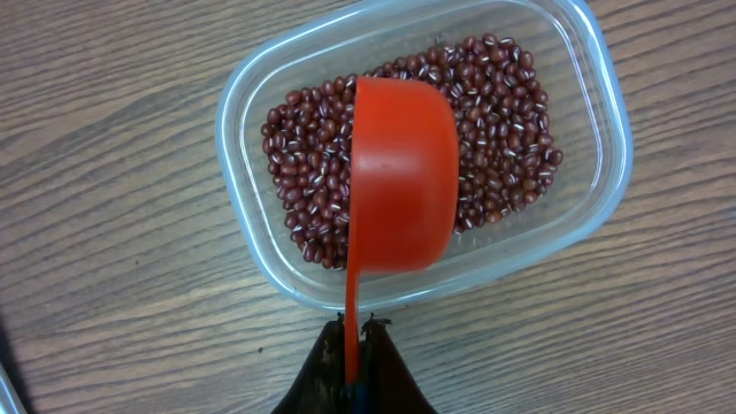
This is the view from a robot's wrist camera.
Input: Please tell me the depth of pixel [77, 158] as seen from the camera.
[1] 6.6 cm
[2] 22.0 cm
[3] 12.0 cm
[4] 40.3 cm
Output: [2] 22.0 cm
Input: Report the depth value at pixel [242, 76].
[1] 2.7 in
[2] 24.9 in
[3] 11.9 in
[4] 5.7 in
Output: [4] 5.7 in
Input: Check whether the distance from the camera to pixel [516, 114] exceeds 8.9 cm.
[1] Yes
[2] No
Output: [1] Yes
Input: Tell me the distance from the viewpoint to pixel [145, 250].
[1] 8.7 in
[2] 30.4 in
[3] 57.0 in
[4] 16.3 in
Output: [1] 8.7 in
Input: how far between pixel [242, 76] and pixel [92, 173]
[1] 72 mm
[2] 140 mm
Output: [2] 140 mm
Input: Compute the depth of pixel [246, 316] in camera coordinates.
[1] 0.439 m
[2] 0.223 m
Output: [2] 0.223 m
